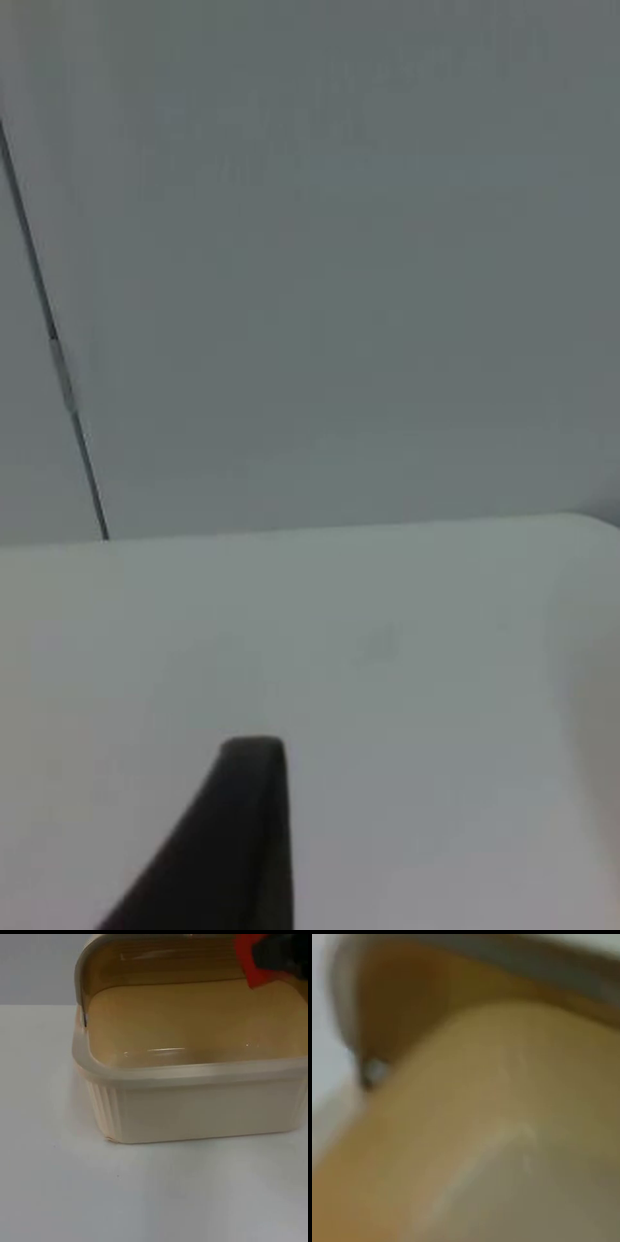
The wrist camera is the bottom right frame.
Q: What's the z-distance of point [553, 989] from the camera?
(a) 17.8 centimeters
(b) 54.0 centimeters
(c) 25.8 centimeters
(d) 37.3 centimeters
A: c
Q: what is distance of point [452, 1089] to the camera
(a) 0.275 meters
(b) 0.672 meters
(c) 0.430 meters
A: c
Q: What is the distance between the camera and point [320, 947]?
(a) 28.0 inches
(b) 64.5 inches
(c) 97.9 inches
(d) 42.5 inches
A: a
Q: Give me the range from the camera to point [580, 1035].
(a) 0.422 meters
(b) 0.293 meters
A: a
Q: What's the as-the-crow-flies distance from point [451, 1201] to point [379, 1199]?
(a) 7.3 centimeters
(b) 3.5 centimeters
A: a
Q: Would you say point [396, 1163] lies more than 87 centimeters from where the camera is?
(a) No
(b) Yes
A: a
